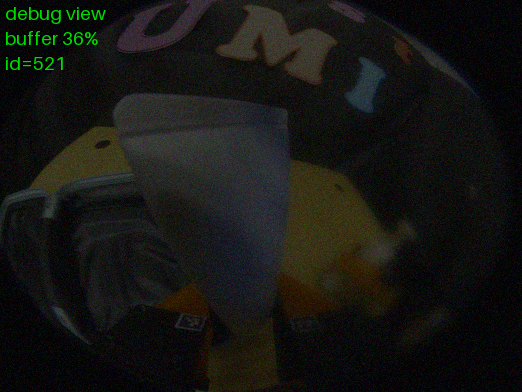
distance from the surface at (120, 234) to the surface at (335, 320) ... 29 cm.
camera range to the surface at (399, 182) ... 57 cm.
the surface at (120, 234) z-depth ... 20 cm.
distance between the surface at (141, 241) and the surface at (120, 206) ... 8 cm.
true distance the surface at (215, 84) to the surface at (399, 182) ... 79 cm.
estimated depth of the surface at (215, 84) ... 36 cm.
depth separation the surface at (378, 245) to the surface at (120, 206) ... 4 cm.
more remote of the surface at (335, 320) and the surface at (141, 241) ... The surface at (141, 241).
